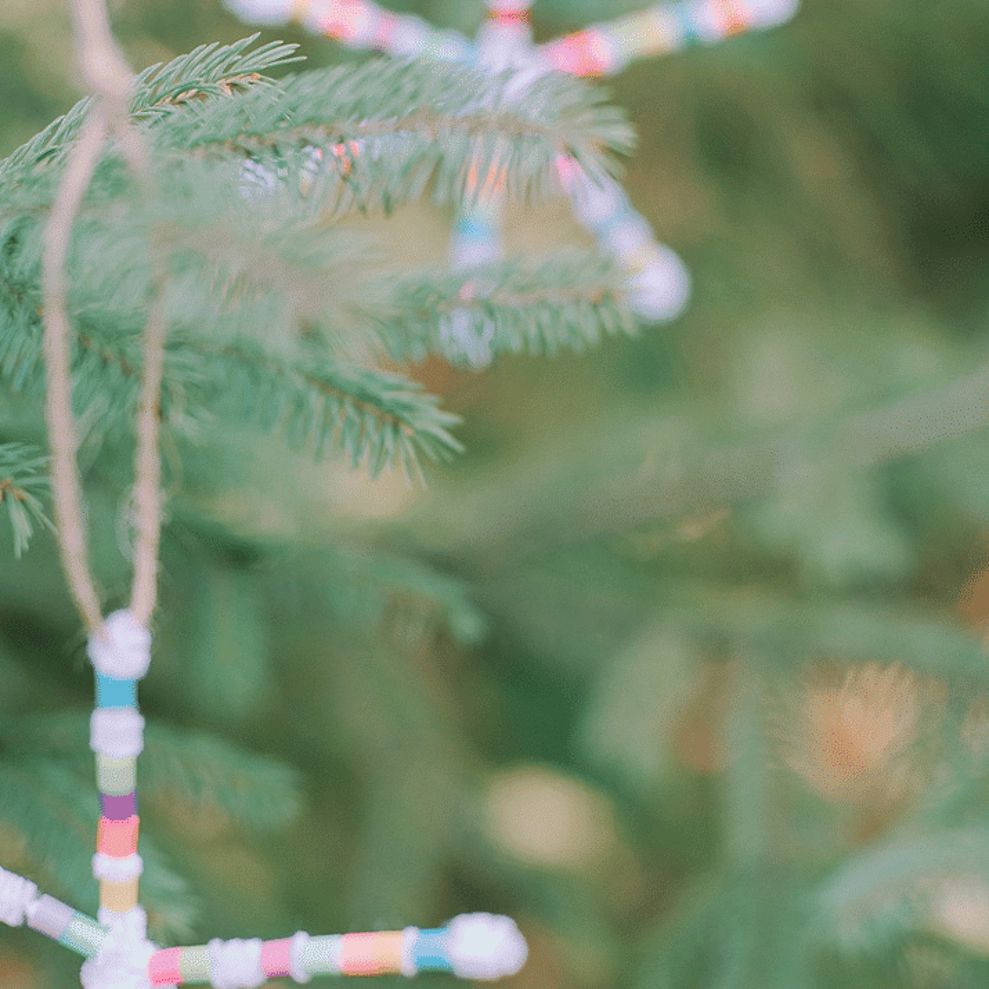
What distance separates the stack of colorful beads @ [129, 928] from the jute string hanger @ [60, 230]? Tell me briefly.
About 93 millimetres apart.
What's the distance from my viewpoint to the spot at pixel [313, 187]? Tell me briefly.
223 millimetres.
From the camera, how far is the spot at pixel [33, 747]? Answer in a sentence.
That's 296 millimetres.
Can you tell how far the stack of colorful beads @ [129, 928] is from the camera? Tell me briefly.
Looks like 227 millimetres.
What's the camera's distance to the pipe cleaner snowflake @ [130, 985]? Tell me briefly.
Close to 226 millimetres.
